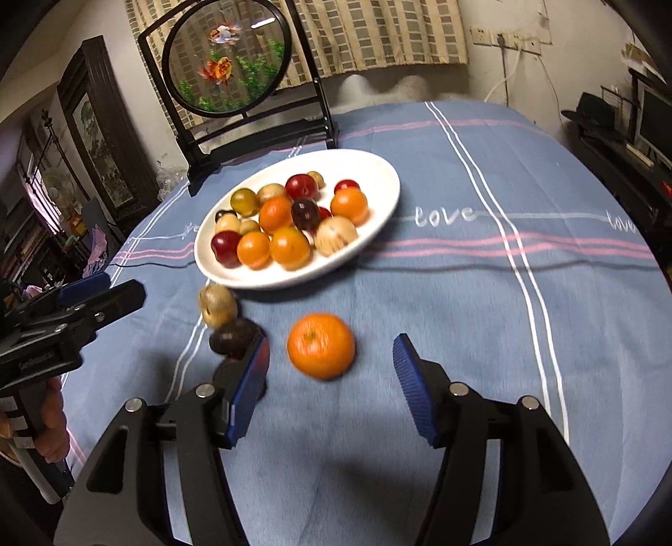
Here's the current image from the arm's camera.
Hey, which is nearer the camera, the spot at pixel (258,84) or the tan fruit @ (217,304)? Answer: the tan fruit @ (217,304)
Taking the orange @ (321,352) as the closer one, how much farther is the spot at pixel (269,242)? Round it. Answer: ~10 cm
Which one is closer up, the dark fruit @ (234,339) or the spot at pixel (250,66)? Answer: the dark fruit @ (234,339)
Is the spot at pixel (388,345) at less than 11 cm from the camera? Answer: no
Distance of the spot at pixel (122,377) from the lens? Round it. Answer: ~22 cm
